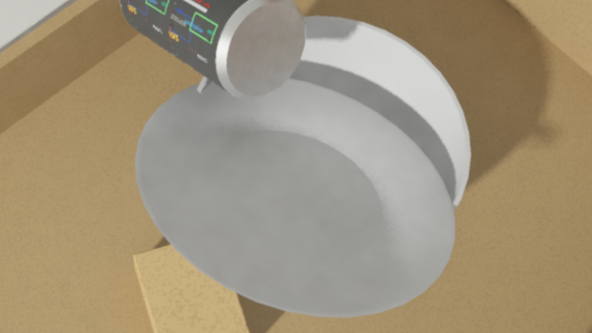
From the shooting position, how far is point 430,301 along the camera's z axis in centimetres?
59.2

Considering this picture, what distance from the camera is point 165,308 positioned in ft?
1.762

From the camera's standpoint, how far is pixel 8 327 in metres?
0.546

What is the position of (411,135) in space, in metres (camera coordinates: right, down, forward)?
(0.081, -0.021, 0.616)

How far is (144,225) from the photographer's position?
588mm

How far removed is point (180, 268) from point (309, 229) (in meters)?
0.095

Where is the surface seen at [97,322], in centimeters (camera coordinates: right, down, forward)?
(-13.0, 10.2, 55.6)

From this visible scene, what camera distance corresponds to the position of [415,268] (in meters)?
0.500

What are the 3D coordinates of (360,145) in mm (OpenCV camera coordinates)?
(42, -14, 574)

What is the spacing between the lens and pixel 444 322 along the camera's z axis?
587 millimetres

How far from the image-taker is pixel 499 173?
64.2cm

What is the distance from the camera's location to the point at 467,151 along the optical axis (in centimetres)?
56.5

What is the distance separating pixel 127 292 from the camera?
22.31 inches

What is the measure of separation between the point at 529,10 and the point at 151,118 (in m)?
0.333
